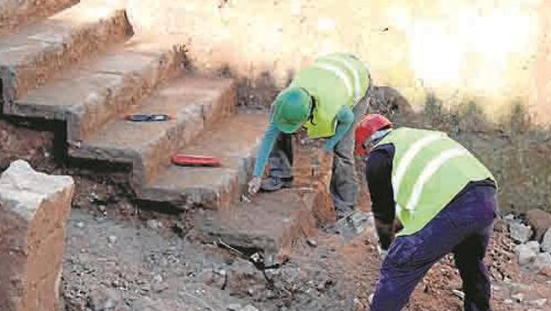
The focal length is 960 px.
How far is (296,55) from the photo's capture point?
6.49 meters

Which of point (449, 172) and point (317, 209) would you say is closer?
point (449, 172)

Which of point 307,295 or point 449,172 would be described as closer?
point 449,172

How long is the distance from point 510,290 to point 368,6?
2095 millimetres

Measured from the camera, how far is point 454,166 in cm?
432

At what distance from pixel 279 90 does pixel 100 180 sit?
1604 mm

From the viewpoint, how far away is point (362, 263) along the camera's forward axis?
5.43 m

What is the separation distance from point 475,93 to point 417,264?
2.20m

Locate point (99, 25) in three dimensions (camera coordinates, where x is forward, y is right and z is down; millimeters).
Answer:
(6382, -1170, -861)

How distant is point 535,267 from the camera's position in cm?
583

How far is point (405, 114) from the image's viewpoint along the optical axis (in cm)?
641

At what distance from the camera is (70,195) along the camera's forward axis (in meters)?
3.80

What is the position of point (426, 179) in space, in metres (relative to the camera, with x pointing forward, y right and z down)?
(4.30, 0.68, 0.11)

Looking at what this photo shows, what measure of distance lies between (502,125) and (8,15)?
10.6 ft

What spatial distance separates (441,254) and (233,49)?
8.94 feet

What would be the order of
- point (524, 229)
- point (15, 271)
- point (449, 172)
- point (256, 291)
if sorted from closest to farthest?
point (15, 271) → point (449, 172) → point (256, 291) → point (524, 229)

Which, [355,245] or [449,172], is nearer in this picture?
[449,172]

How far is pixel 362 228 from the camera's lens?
577 centimetres

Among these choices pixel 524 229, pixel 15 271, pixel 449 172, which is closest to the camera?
pixel 15 271

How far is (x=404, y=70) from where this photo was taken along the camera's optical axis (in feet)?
20.9

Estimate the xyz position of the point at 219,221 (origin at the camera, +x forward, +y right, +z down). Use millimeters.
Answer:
(5409, -314, 370)

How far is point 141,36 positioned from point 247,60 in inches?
30.4

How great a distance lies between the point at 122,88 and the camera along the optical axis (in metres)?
5.87
